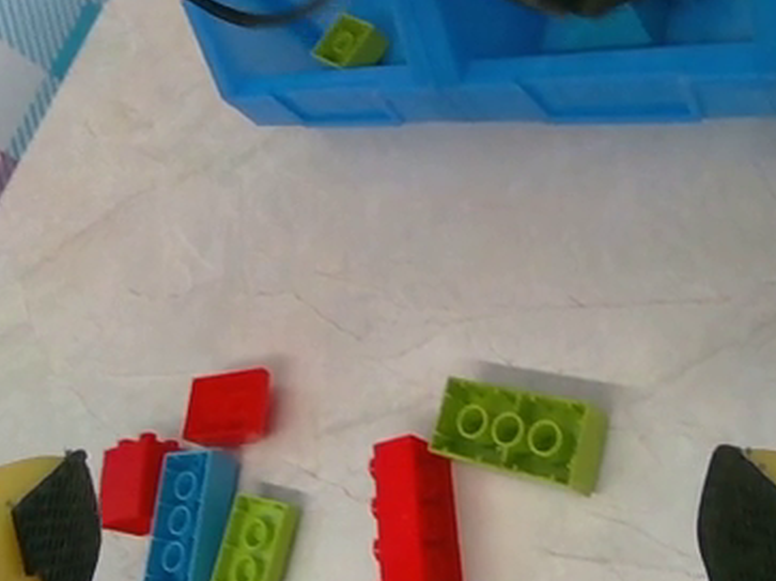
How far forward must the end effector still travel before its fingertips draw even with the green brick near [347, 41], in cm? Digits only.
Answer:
41.1
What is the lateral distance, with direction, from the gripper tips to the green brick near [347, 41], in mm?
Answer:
left by 25
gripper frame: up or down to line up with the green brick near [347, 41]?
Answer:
down
